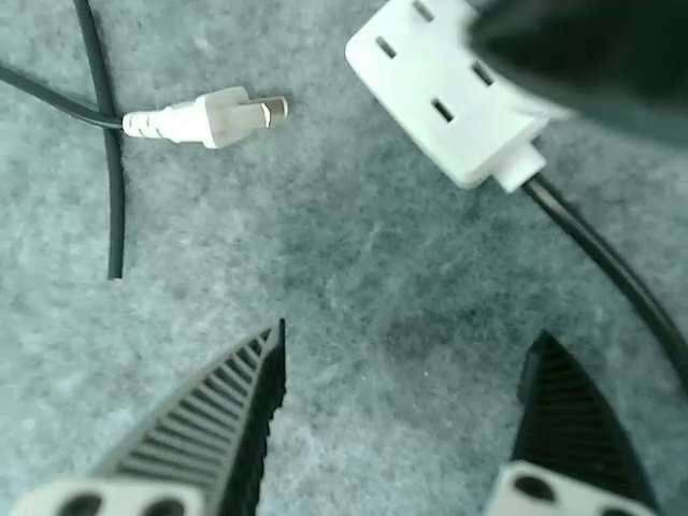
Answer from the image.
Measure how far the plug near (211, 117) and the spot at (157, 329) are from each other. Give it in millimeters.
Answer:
About 64 mm apart.
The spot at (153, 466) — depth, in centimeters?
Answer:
That's 8.1 cm.
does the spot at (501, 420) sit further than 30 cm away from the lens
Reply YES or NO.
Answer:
NO
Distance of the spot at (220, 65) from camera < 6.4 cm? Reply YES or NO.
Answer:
NO
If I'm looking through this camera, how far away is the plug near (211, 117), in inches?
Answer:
Depth: 4.8 in.
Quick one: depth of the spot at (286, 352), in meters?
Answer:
It's about 0.128 m away.
